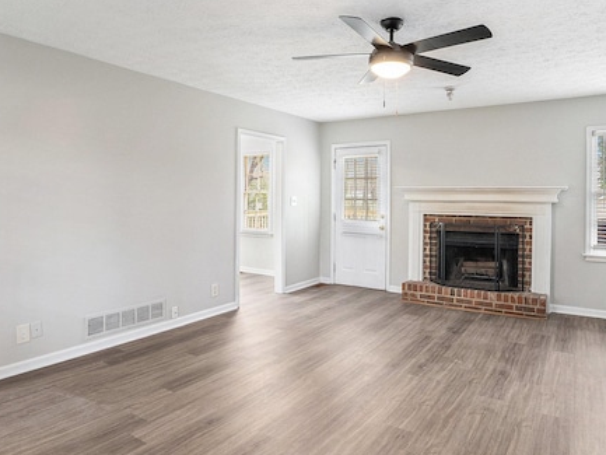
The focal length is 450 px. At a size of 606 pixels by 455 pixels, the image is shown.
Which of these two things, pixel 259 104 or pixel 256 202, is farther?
pixel 256 202

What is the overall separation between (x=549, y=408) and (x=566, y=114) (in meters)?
3.69

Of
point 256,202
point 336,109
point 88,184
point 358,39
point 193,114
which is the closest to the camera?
point 358,39

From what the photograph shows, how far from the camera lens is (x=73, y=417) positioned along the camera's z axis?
116 inches

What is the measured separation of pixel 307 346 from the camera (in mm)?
4270

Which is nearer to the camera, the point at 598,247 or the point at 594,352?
the point at 594,352

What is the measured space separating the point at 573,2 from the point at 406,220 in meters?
4.00

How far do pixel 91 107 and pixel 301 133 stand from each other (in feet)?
10.8

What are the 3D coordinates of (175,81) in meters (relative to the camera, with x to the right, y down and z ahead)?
(-1.32, -1.52, 4.65)

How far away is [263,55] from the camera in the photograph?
375 cm

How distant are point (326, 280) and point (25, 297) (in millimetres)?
4449

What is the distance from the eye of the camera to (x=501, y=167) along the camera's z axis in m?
5.76

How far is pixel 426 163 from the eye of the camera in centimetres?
630

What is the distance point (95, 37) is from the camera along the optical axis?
341cm

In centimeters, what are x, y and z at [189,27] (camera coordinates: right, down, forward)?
(-81, -143, 318)

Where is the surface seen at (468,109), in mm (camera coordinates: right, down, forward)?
(2197, -1570, 5927)

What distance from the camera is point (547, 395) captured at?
10.7 feet

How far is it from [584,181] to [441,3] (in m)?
3.60

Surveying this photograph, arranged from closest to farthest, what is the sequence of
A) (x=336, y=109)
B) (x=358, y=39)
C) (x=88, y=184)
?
(x=358, y=39) < (x=88, y=184) < (x=336, y=109)

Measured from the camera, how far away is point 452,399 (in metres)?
3.19

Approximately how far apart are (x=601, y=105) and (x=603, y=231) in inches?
57.2

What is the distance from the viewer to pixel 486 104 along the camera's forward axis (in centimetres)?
562

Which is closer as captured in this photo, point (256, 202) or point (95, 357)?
point (95, 357)
